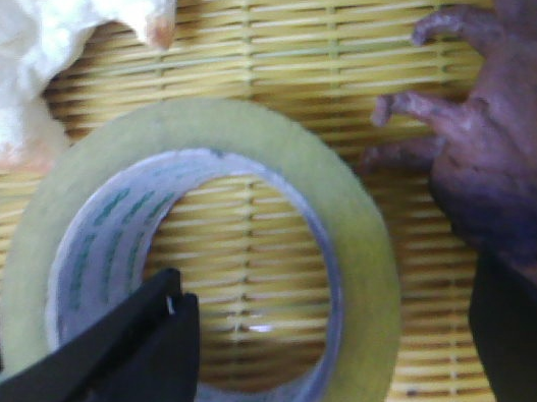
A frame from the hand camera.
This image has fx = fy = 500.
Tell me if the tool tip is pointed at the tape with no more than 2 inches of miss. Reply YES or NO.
NO

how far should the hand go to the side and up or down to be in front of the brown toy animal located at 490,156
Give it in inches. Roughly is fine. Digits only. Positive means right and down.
[+2, -1]

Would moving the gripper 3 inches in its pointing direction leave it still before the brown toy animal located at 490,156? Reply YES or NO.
NO

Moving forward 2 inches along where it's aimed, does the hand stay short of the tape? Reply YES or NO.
NO

